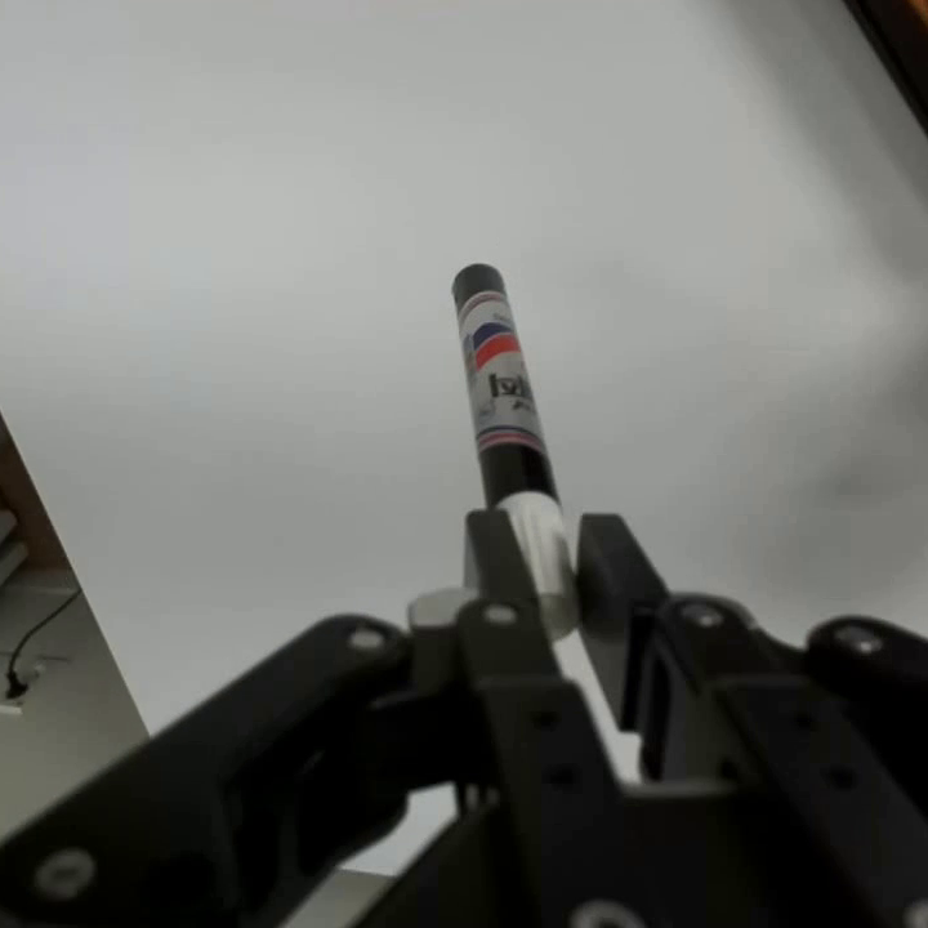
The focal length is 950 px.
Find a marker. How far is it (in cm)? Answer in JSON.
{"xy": [516, 474], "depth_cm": 18.2}
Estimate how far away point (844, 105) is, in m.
0.359
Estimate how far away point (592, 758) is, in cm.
9.2
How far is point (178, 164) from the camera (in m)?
0.472
